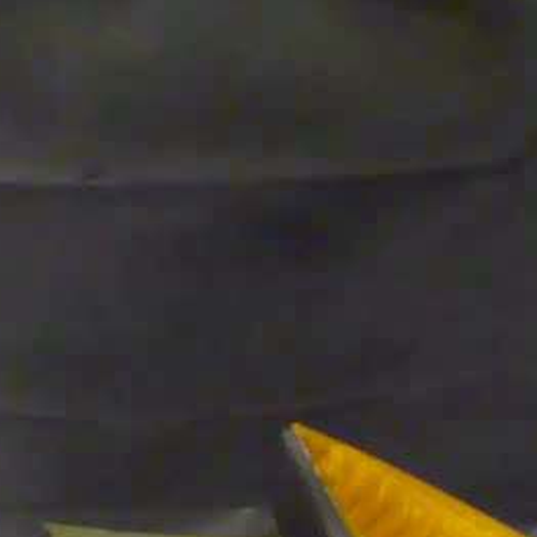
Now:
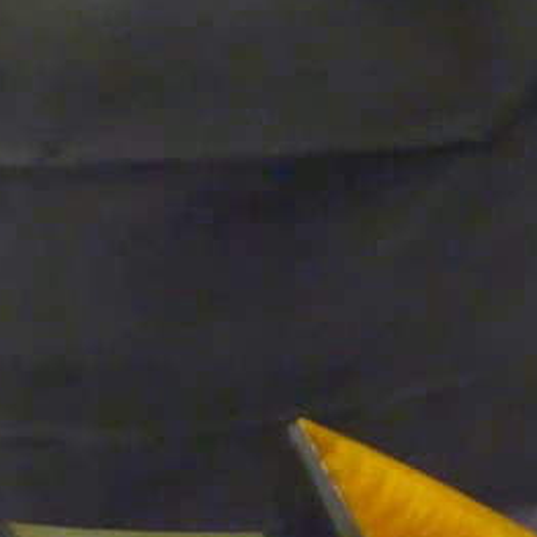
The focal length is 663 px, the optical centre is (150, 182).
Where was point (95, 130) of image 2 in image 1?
[137, 154]
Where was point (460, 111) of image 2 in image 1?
[483, 139]
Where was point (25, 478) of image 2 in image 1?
[63, 462]
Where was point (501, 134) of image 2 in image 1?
[522, 159]
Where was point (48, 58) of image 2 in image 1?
[93, 89]
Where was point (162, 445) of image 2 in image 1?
[193, 433]
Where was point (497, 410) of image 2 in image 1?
[509, 410]
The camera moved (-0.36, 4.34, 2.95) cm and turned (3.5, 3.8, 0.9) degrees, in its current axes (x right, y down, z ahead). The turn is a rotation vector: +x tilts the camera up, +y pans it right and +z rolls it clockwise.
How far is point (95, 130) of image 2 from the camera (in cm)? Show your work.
Same point in image 1: (137, 154)
Lens distortion: too large to triangulate
Depth by eye ≈ 41.2 cm
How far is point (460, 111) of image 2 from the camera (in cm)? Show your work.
Same point in image 1: (483, 139)
Lens distortion: too large to triangulate
Depth by eye ≈ 41.9 cm
